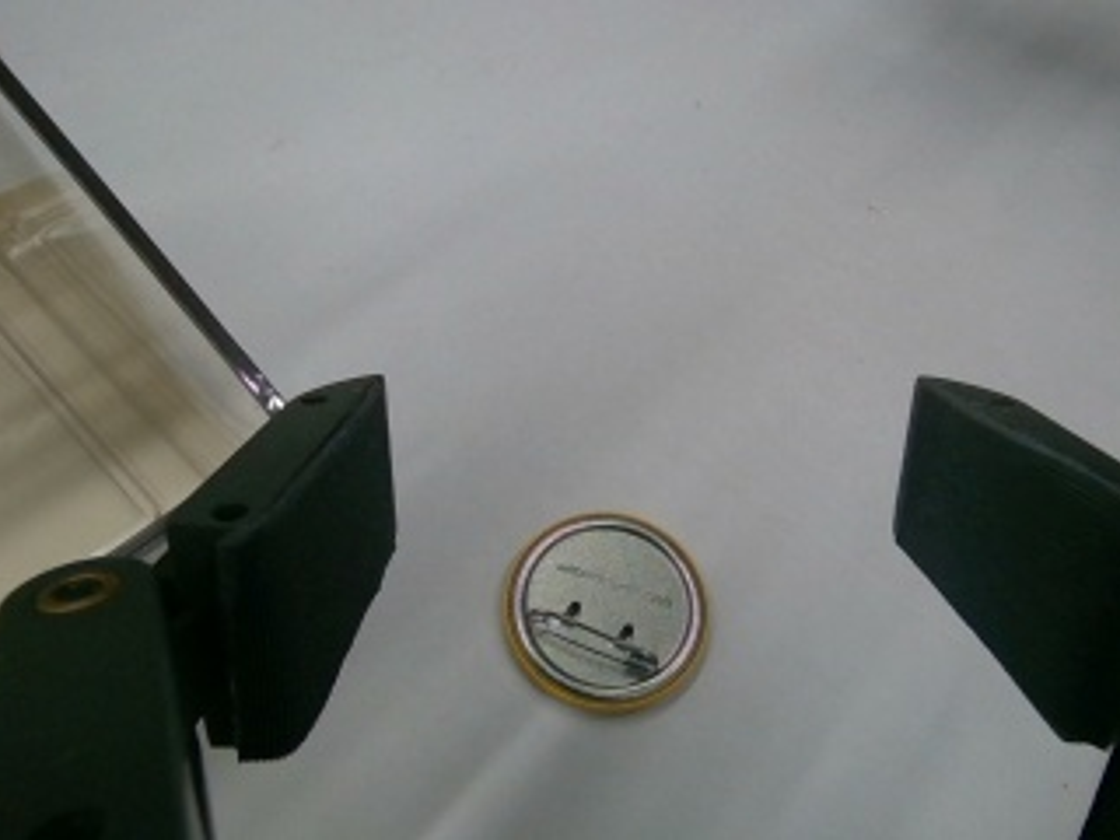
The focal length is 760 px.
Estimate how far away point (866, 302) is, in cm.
22.7
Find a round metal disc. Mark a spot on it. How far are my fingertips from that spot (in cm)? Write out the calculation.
Where the fingertips would meet: at (666, 434), depth ≈ 11.2 cm
Round metal disc: at (607, 603), depth ≈ 16.6 cm
Ahead = object depth − fingertip depth = 16.6 − 11.2 = 5.4 cm
Right of the fingertips ≈ -0.8 cm
Down from the fingertips ≈ 3.8 cm
Distance = √(ahead² + right² + down²) = √(5.4² + (-0.8)² + 3.8²) = 6.7 cm
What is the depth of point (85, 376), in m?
0.184
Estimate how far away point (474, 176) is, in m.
0.238
